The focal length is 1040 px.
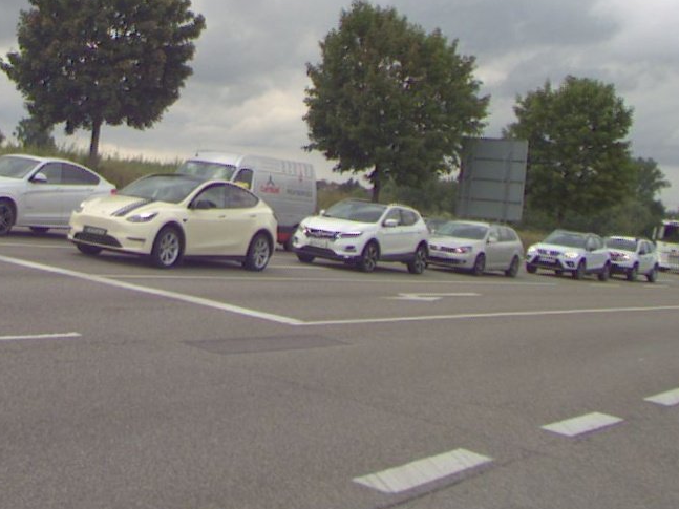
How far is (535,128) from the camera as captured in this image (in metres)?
67.3

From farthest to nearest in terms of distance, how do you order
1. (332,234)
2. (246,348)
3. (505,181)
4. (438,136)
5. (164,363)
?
(505,181) → (438,136) → (332,234) → (246,348) → (164,363)

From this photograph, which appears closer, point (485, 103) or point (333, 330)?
point (333, 330)

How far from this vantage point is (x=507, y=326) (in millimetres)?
16108

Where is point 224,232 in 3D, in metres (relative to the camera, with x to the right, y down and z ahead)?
(-2.07, -0.37, 18.82)

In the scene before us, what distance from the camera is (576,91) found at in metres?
67.2

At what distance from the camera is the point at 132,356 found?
333 inches

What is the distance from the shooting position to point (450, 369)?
10893 millimetres

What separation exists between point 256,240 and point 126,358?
11.4m

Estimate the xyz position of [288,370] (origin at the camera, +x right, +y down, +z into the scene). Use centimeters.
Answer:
(-45, 96, 911)

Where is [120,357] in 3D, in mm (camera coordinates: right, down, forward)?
(-1772, 821, 8367)

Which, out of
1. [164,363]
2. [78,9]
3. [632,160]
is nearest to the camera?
[164,363]

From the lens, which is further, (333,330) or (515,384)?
(333,330)

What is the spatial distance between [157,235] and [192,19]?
81.0 ft

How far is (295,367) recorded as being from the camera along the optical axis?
9274 millimetres

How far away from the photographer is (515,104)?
231 feet

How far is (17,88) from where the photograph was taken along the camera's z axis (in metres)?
37.6

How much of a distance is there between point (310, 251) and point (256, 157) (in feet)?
12.8

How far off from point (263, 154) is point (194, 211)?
31.9 ft

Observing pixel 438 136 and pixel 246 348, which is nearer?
pixel 246 348

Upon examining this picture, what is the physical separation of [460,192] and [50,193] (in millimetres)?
38129

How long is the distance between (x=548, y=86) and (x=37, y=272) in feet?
190

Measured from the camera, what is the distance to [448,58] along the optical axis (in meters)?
51.6
